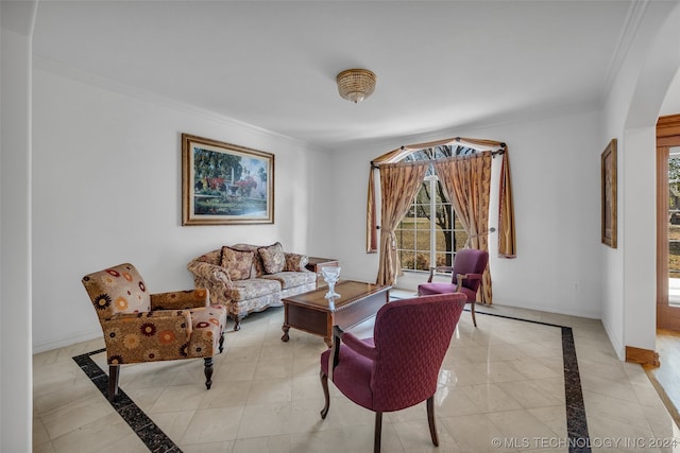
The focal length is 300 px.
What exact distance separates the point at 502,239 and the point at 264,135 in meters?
4.00

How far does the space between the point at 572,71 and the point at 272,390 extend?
3.98 m

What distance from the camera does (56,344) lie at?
116 inches

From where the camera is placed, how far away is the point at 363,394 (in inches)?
62.1

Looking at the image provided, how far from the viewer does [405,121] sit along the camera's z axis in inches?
175

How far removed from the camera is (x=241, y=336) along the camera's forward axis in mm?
3316

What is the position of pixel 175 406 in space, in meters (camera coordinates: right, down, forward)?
(-1.13, 1.24, 2.09)

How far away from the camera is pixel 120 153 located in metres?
3.34

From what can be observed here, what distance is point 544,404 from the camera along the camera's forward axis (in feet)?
6.85

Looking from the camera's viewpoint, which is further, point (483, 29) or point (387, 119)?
point (387, 119)

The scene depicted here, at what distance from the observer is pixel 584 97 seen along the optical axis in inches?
141

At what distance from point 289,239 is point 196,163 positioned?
2.03 metres

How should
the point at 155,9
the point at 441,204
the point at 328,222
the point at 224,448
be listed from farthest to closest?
the point at 328,222, the point at 441,204, the point at 155,9, the point at 224,448

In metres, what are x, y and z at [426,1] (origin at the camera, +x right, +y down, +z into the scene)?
(0.57, -1.49, 2.01)

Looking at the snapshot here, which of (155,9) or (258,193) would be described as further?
(258,193)

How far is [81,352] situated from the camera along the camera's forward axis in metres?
2.89

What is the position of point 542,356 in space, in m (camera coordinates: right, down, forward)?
(1.88, 1.21, 2.81)

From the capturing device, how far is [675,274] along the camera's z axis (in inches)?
136

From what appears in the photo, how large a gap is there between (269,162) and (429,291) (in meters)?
3.17

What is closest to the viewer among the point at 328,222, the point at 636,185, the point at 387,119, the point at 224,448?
the point at 224,448

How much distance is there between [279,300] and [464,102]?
3.40 meters

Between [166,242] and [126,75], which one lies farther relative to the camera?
[166,242]

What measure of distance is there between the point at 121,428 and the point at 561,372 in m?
3.26
